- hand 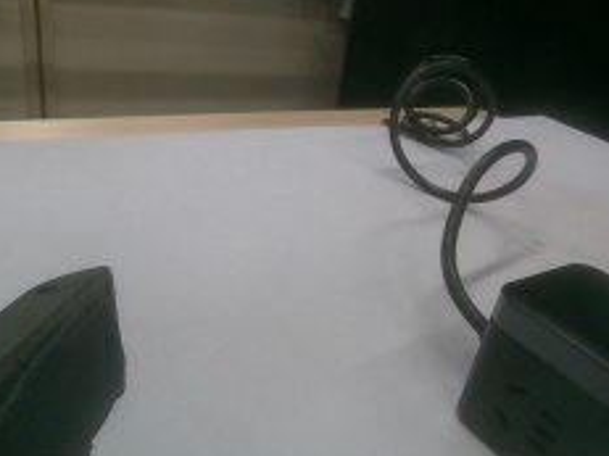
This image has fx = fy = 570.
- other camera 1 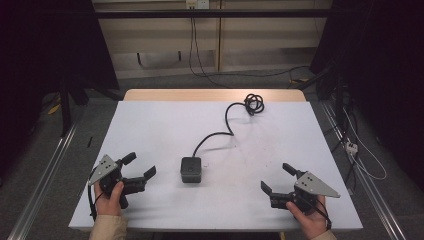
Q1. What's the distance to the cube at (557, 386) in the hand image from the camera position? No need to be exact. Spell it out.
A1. Eighteen centimetres.

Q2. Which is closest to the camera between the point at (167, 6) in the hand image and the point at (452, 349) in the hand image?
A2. The point at (452, 349) in the hand image.

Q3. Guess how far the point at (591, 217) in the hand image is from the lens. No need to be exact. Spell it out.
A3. Forty-three centimetres.

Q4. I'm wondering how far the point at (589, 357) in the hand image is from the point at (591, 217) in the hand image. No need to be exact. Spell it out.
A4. Thirty centimetres.

